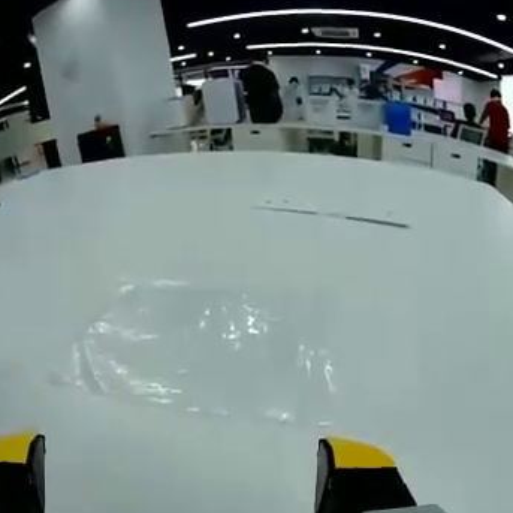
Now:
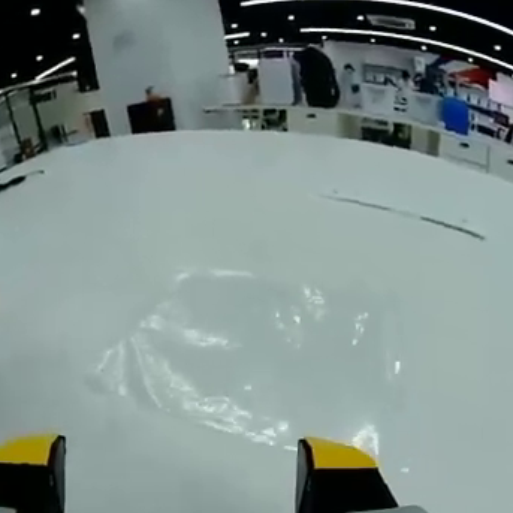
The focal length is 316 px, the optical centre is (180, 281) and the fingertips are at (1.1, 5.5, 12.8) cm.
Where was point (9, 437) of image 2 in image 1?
out of view
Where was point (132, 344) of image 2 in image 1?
[83, 345]
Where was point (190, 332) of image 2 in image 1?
[132, 332]
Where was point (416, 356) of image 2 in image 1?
[354, 345]
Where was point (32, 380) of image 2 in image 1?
[2, 381]
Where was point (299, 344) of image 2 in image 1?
[234, 337]
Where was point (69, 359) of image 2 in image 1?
[32, 362]
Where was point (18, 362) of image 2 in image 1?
out of view
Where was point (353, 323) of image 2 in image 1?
[290, 320]
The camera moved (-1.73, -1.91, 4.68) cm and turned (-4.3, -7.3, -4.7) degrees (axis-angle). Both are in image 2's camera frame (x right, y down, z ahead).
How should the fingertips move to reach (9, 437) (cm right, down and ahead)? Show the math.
Match in image 1: out of view, so can't triangulate
Estimated depth: about 19.3 cm
Right of the camera: about -12.9 cm
Down from the camera: about 11.8 cm
Offset = (right, down, depth) - fingertips = (-12.9, 11.8, 19.3) - (1.1, 5.5, 12.8) = (-14.0, 6.3, 6.5) cm
Would the fingertips close on that exact spot? no
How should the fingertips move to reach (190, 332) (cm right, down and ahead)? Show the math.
Match in image 1: (132, 332)
Lens distortion: small
With the camera's turn undone = (132, 332) rotated by (4.3, 7.3, 4.7) degrees = (170, 305)
Shift in y = 305 - 332 = -27 px
Pixels from centre = 305 - 281 = 24 px
Depth = (focal length * move down - pixels from centre * move ahead) / shift = (316 * (-1.91) - 24 * 4.68) / (-27) = (-603.56 - 112.32) / (-27) = -715.88 / (-27) = 26.5 cm
Right of the camera = (x - centre x) * depth / focal length = (190 - 180) * 26.5 / 316 = 0.8 cm
Down from the camera = (y - centre y) * depth / focal length = (332 - 281) * 26.5 / 316 = 4.3 cm
Offset = (right, down, depth) - fingertips = (0.8, 4.3, 26.5) - (1.1, 5.5, 12.8) = (-0.3, -1.2, 13.7) cm
Would the fingertips close on that exact spot? no
